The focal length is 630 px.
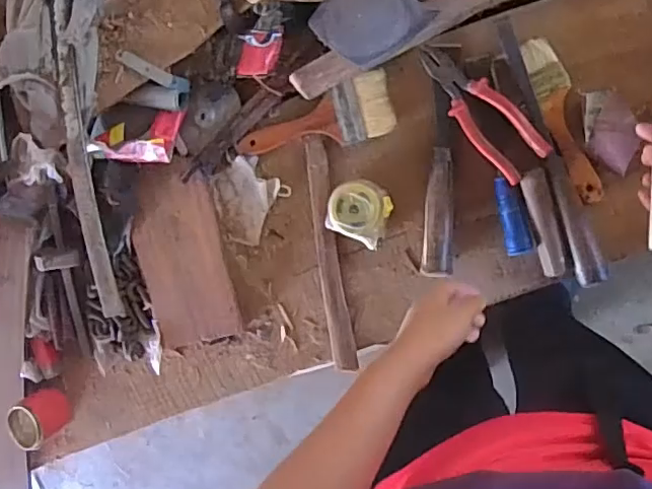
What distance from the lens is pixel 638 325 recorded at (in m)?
1.209

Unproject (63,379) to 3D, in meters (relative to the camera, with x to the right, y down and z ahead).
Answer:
(-0.422, 0.189, 0.903)

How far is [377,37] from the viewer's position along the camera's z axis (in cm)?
64.6

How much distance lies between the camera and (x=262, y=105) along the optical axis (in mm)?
730

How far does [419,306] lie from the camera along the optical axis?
57.7 centimetres

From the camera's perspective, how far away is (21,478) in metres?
0.951

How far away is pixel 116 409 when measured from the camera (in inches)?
35.18

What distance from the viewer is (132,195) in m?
0.775

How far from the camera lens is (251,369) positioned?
80.6 centimetres

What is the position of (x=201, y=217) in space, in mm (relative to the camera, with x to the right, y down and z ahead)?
(-154, -35, 756)

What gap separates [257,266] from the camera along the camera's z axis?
76.9cm
